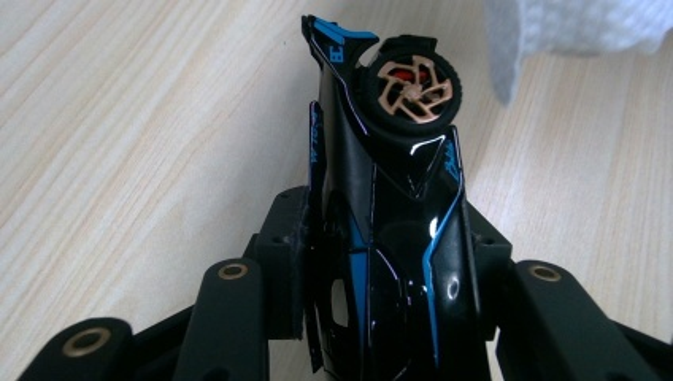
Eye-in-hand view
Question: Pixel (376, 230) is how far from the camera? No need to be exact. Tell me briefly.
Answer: Estimated at 73mm.

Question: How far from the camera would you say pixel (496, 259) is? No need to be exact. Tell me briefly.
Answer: Estimated at 73mm.

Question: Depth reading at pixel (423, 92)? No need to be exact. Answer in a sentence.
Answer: Its depth is about 73mm.

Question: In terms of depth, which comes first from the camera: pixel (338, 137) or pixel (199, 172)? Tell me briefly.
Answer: Pixel (338, 137), by the look of it.

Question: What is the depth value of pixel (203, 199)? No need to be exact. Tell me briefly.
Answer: 136mm or so.

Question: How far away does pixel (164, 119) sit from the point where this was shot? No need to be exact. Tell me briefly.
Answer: Around 146mm.

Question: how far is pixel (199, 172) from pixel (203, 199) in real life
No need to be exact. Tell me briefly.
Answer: Best guess: 12mm.

